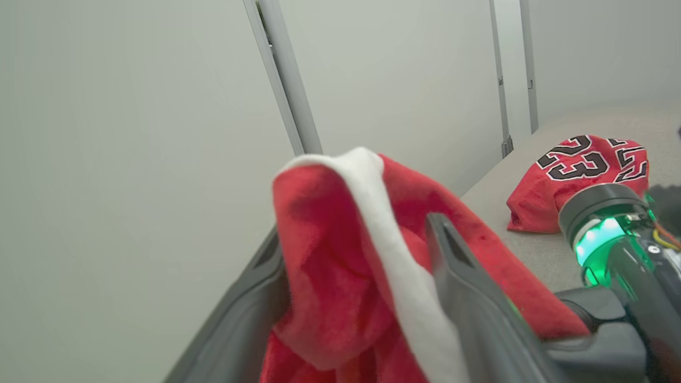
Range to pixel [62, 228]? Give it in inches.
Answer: 18.3 in
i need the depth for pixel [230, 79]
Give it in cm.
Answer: 61.4 cm
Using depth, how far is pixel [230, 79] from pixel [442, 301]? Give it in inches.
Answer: 24.6 in
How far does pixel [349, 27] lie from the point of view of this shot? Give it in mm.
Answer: 794 mm
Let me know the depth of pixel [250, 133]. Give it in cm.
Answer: 64.3 cm
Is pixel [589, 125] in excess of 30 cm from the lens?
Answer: Yep
